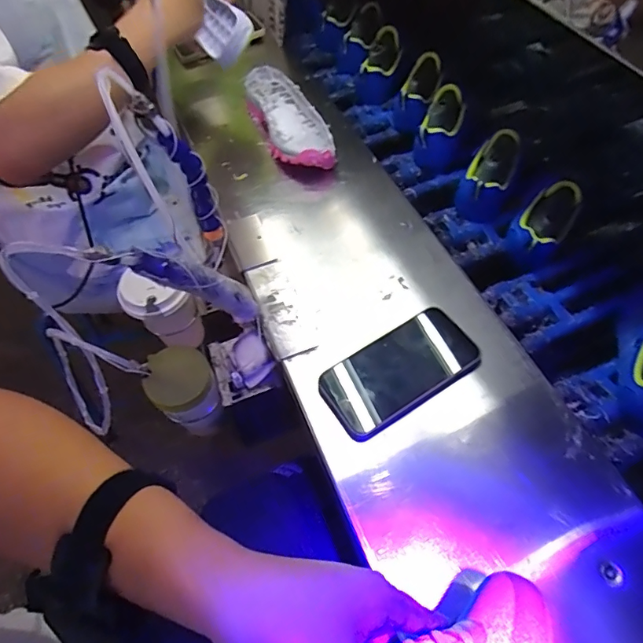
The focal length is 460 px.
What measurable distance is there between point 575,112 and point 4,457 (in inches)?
40.99

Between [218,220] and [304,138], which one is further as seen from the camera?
[304,138]

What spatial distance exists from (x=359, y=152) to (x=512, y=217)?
0.244 metres

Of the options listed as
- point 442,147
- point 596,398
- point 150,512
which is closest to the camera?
point 150,512

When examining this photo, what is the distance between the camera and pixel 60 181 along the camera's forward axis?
69.0 cm

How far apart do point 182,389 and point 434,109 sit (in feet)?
1.726

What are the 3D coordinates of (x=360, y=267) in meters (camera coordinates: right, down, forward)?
(0.047, -0.066, 0.561)

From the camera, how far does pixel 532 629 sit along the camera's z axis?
259 mm

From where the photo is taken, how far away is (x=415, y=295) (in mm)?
538

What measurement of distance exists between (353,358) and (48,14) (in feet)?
1.885

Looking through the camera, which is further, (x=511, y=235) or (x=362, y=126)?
(x=362, y=126)

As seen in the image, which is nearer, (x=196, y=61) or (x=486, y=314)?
(x=486, y=314)

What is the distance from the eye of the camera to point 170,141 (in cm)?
47.1

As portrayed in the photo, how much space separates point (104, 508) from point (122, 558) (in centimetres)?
3.3

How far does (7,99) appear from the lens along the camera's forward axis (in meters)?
0.419

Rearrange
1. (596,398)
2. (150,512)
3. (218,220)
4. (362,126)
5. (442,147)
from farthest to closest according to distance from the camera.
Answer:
(362,126) > (442,147) > (218,220) > (596,398) > (150,512)

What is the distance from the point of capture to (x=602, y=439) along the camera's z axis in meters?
0.483

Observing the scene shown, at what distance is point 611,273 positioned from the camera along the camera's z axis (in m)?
0.600

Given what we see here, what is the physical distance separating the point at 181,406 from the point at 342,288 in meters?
0.228

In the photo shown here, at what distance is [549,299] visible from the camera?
0.578 meters

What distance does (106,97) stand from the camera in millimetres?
392

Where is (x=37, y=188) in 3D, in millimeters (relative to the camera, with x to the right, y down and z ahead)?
(-408, -191, 661)

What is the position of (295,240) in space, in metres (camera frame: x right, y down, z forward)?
(-0.033, -0.103, 0.589)
